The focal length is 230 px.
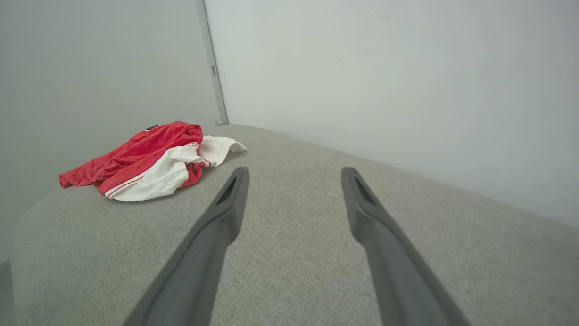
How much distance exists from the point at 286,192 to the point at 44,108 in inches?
30.15

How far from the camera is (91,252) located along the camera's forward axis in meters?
0.28

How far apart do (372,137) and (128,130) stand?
0.80m

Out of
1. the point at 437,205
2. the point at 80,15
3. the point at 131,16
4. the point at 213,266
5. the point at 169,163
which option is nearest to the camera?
the point at 213,266

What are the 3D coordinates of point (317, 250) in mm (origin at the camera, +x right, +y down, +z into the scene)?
(31, 98, 260)

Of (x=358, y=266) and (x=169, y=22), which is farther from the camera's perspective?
(x=169, y=22)

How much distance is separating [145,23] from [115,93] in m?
0.25

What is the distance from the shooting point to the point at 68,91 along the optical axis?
25.50 inches

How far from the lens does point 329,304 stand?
20.9 centimetres

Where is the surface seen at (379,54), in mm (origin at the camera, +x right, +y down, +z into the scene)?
(208, -251, 524)

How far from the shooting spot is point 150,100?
808 mm

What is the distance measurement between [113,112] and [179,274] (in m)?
0.90

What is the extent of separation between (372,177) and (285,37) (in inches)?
19.92

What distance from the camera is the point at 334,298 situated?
21.4cm

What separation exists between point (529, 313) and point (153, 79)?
3.322 feet

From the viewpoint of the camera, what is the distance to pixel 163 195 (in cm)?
35.2

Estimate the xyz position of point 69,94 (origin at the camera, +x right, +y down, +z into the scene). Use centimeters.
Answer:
(-64.6, -20.1, 65.0)

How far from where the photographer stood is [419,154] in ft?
1.80

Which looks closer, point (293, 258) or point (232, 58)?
point (293, 258)

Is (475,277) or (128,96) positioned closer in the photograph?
(475,277)

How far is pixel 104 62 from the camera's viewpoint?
0.68 m

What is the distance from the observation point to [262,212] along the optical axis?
12.46 inches

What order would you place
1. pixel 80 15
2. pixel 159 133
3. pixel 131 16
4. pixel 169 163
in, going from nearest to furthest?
pixel 169 163
pixel 159 133
pixel 80 15
pixel 131 16
